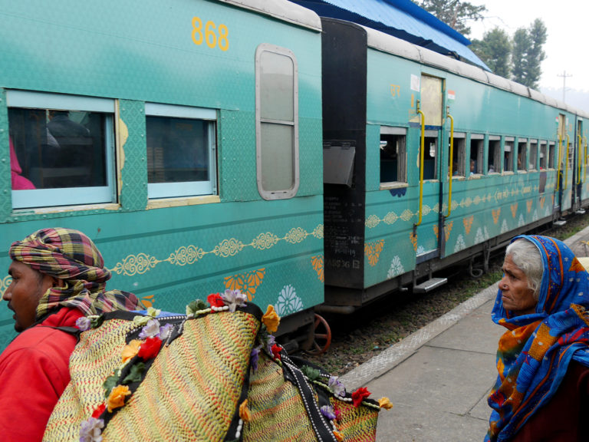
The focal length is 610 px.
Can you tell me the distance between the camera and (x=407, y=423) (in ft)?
14.0

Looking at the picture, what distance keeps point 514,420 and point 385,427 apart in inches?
84.0

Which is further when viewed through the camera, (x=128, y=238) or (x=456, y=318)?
(x=456, y=318)

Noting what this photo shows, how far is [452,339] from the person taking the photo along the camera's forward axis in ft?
20.4

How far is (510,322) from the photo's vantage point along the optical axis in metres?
2.29

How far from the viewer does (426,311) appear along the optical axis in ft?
26.2

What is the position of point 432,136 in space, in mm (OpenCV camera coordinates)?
(1710, -1047, 7523)

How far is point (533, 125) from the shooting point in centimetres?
1230

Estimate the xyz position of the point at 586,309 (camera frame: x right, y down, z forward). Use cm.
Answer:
(105, 32, 219)

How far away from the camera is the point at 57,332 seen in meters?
1.67

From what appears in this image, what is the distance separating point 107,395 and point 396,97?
565cm

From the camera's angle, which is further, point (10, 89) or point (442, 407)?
point (442, 407)

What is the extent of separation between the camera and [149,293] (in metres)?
3.64

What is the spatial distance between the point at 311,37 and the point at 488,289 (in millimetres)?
4881

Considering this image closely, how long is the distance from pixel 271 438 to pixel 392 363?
13.7 feet

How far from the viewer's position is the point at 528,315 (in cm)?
224

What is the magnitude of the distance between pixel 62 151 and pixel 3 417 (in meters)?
2.04

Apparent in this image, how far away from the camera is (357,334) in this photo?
686 cm

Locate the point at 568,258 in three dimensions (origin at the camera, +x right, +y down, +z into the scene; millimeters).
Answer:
(1008, 137, 2240)

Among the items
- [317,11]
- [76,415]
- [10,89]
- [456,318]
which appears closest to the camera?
[76,415]

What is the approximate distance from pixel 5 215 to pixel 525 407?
2.40m

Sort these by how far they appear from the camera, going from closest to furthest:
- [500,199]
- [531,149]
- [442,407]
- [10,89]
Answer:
[10,89] → [442,407] → [500,199] → [531,149]

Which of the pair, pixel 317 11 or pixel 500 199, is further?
pixel 500 199
